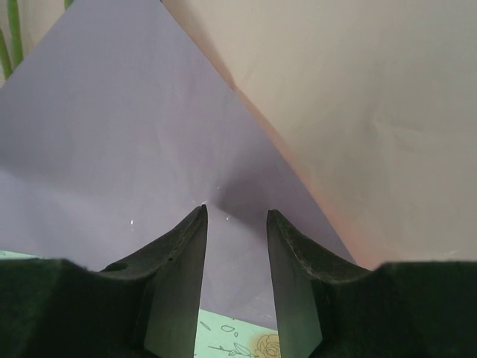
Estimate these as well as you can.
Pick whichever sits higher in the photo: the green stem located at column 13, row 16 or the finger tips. the green stem located at column 13, row 16
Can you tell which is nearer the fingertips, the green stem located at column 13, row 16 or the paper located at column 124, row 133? paper
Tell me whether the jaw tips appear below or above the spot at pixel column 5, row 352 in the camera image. above
